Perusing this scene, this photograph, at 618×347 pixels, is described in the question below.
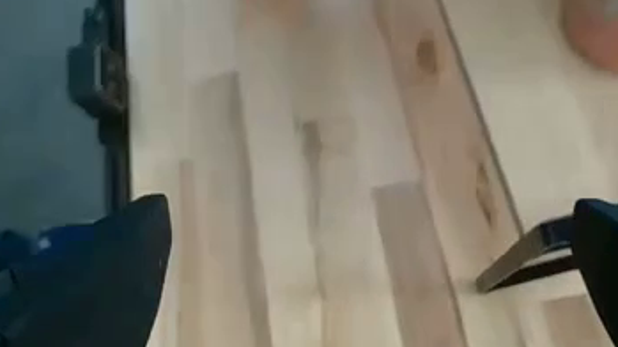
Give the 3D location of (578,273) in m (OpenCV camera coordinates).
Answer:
(0.188, 0.069, 0.400)

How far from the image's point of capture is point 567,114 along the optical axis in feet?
0.929

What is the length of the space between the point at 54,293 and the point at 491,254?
37.8 cm

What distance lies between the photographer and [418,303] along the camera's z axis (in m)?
0.408

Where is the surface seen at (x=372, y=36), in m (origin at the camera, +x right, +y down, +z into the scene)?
(0.054, -0.115, 0.472)

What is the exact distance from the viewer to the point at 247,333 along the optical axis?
1.365 feet

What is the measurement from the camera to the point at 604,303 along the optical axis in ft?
0.321

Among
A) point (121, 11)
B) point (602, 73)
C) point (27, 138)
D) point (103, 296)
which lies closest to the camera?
point (103, 296)

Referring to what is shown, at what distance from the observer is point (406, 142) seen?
44.2 cm

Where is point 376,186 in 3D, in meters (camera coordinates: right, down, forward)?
(0.051, 0.009, 0.435)

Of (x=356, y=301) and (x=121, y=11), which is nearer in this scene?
(x=356, y=301)

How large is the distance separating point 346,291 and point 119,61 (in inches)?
10.20

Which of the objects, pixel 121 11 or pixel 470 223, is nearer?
pixel 470 223

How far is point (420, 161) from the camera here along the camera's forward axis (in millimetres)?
437

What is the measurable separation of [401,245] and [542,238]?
0.183m

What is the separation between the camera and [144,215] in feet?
0.319

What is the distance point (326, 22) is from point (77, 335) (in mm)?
433

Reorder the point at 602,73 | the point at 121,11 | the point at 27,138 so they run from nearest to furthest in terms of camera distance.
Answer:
the point at 602,73
the point at 121,11
the point at 27,138

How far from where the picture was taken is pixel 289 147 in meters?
0.453

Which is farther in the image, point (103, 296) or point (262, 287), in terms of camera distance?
point (262, 287)

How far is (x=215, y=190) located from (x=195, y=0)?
0.177 m

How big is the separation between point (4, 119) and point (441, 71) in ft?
4.396

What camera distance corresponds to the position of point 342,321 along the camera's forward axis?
41.0 centimetres
